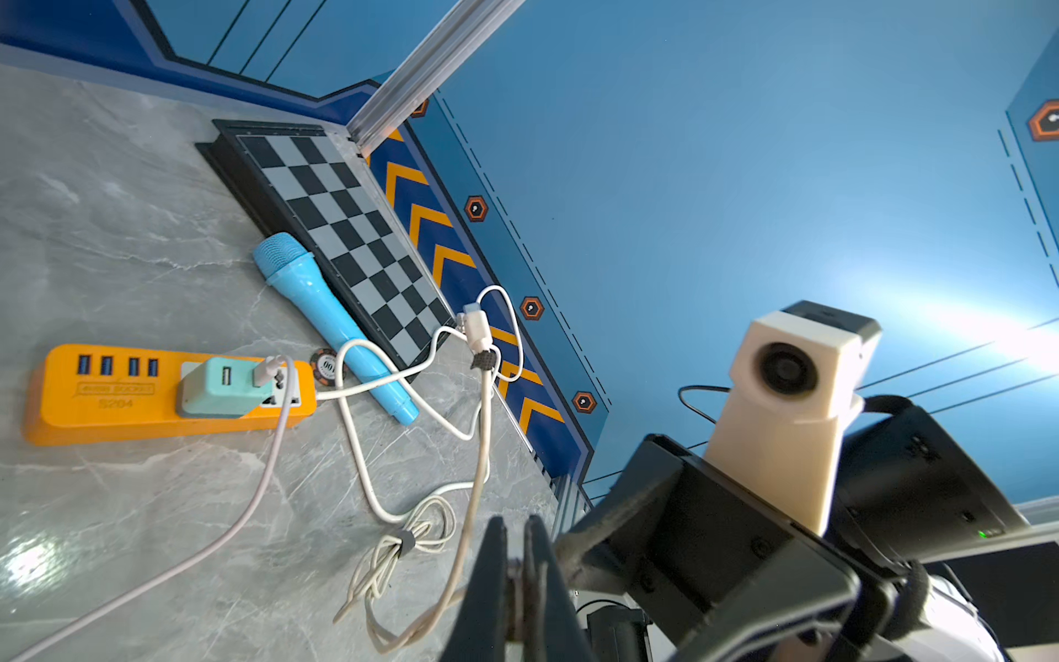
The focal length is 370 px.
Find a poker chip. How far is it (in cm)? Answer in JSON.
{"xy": [326, 365], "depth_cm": 39.6}
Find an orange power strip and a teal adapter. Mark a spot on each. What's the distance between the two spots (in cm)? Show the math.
Orange power strip: pixel (114, 409), depth ≈ 22.6 cm
Teal adapter: pixel (222, 390), depth ≈ 23.9 cm
Gap in the image plane ≈ 5.7 cm
Depth gap = 23.9 − 22.6 = 1.3 cm
Distance = √(gap in the image plane² + depth gap²) = √(5.7² + 1.3²) = 5.8 cm
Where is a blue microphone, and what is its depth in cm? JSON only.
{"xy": [321, 313], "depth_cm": 38.6}
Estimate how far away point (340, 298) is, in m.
0.414
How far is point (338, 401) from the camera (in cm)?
38.8
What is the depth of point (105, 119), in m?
0.319
